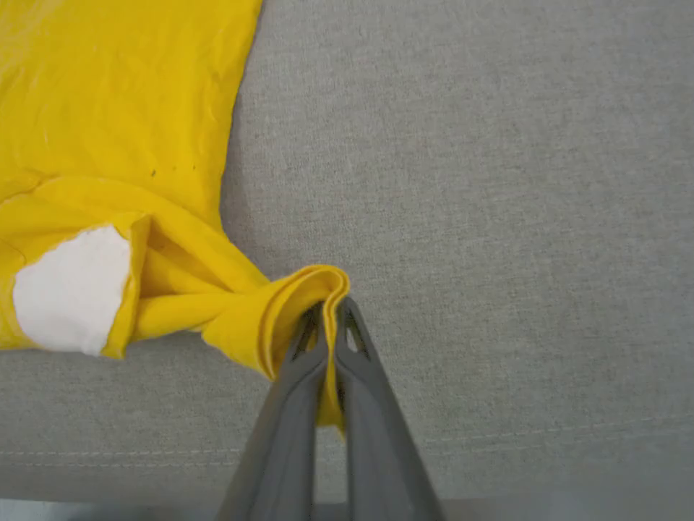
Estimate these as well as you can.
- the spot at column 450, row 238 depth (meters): 0.164
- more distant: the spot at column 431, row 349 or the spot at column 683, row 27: spot at column 683, row 27
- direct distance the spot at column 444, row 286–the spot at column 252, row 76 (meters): 0.154
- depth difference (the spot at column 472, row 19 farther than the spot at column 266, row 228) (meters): 0.028
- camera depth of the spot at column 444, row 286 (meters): 0.161
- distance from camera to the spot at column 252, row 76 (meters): 0.198
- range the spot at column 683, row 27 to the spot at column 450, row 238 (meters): 0.173
